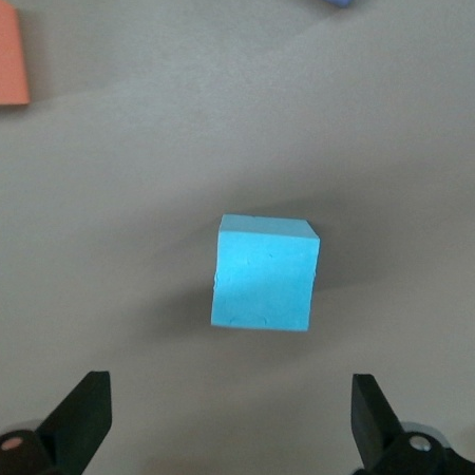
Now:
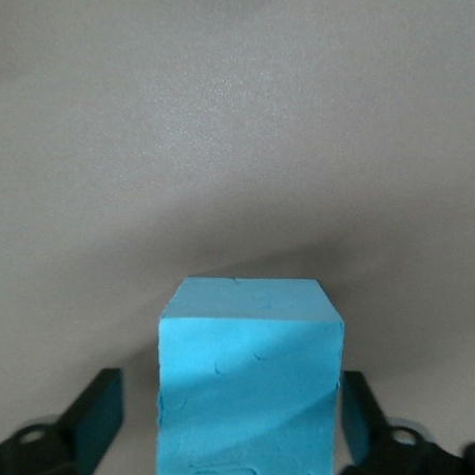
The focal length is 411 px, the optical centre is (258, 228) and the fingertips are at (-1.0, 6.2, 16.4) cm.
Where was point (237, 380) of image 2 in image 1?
[259, 268]
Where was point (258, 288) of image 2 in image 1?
[270, 221]
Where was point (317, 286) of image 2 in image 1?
[306, 222]
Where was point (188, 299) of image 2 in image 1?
[231, 223]
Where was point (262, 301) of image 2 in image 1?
[273, 227]
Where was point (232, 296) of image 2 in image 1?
[256, 223]
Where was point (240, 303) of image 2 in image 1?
[261, 228]
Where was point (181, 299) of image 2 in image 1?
[226, 223]
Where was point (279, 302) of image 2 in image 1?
[283, 228]
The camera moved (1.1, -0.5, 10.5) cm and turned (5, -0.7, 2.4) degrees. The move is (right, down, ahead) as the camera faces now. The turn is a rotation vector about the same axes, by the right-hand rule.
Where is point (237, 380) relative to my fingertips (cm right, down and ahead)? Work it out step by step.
Match in image 1: (259, 268)
Lens distortion: small
Without the rotation = (259, 268) rotated by (-5, 0.7, -2.4) degrees = (267, 304)
Parallax in y = 304 - 380 = -76 px
Pixels from centre = 304 - 228 = 76 px
Depth = (focal length * move down - pixels from centre * move ahead) / parallax = (411 * (-0.5) - 76 * 10.5) / (-76) = (-205.5 - 798) / (-76) = -1003.5 / (-76) = 13.2 cm
Right of the camera = (x - centre x) * depth / focal length = (237 - 258) * 13.2 / 411 = -0.7 cm
Down from the camera = (y - centre y) * depth / focal length = (380 - 228) * 13.2 / 411 = 4.9 cm
Offset = (right, down, depth) - fingertips = (-0.7, 4.9, 13.2) - (-1.0, 6.2, 16.4) = (0.3, -1.3, -3.2) cm
Between the fingers? maybe
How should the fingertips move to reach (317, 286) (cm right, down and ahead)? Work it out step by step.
Match in image 1: (306, 222)
Lens distortion: small
Without the rotation = (306, 222) rotated by (-5, 0.7, -2.4) degrees = (312, 256)
Parallax in y = 256 - 286 = -30 px
Pixels from centre = 256 - 228 = 28 px
Depth = (focal length * move down - pixels from centre * move ahead) / parallax = (411 * (-0.5) - 28 * 10.5) / (-30) = (-205.5 - 294) / (-30) = -499.5 / (-30) = 16.6 cm
Right of the camera = (x - centre x) * depth / focal length = (317 - 258) * 16.6 / 411 = 2.4 cm
Down from the camera = (y - centre y) * depth / focal length = (286 - 228) * 16.6 / 411 = 2.3 cm
Offset = (right, down, depth) - fingertips = (2.4, 2.3, 16.6) - (-1.0, 6.2, 16.4) = (3.4, -3.9, 0.2) cm
Between the fingers? no
